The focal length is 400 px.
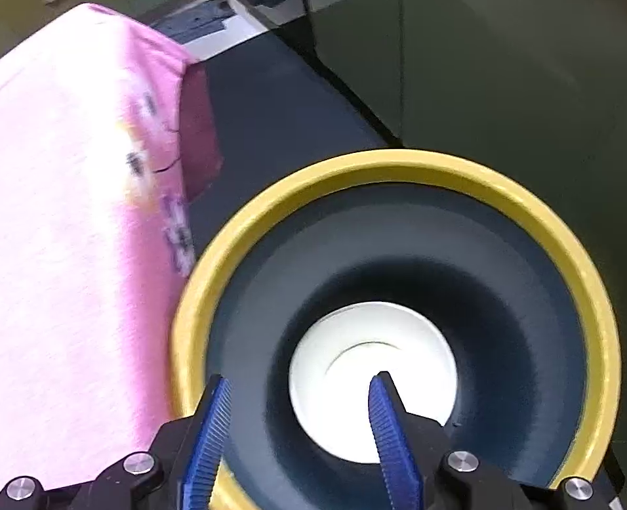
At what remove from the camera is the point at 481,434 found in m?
0.236

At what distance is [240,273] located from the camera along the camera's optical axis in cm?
22.4

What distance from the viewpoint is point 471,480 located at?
0.066 m

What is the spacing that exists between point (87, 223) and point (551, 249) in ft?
0.826

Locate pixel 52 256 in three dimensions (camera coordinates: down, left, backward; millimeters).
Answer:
(-2, 139, -184)

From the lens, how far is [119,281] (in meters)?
0.171

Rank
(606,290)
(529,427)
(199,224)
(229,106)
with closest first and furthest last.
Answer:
1. (529,427)
2. (606,290)
3. (199,224)
4. (229,106)

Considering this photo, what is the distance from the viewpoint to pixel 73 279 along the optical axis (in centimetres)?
17.5

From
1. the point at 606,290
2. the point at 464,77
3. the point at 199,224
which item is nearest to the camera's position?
the point at 606,290

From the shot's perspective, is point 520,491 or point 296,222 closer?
point 520,491

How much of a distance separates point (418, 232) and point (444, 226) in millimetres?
17

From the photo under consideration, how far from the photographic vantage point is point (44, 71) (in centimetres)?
24.8

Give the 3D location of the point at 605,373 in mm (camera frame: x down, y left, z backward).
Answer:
(57, -153, -163)

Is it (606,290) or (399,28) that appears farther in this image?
(399,28)

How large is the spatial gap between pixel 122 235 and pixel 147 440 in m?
0.098

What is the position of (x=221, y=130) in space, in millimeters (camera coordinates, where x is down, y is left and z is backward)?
(-377, 273, -1161)

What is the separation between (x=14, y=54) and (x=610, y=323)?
49.2 centimetres

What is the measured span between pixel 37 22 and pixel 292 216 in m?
1.740

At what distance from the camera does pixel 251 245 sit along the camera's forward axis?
227 millimetres

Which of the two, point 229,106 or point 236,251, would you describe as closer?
point 236,251

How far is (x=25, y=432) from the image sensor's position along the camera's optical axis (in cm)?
14.7

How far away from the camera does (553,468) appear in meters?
0.164

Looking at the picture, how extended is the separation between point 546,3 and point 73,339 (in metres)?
0.519
